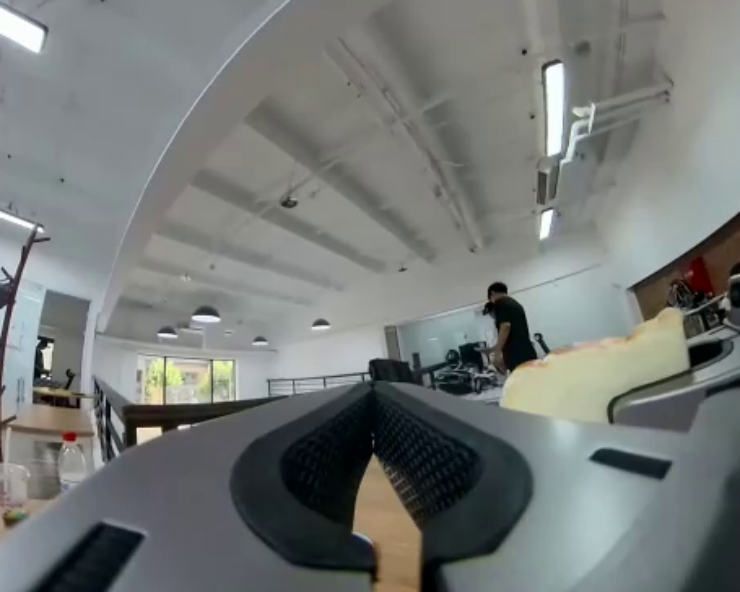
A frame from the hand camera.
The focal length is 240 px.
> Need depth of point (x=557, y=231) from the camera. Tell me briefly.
4.7 m from the camera.
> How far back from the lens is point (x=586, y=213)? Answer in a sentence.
It's about 4.1 m away.
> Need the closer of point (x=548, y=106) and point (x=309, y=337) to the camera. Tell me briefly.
Point (x=548, y=106), by the look of it.
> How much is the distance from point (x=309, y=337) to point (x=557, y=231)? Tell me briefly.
About 6.8 m.
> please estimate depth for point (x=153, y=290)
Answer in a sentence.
It's about 4.9 m away.
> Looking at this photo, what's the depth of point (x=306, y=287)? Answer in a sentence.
Point (x=306, y=287) sits about 6.6 m away.
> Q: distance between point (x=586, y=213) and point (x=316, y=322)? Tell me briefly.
Approximately 6.8 m.
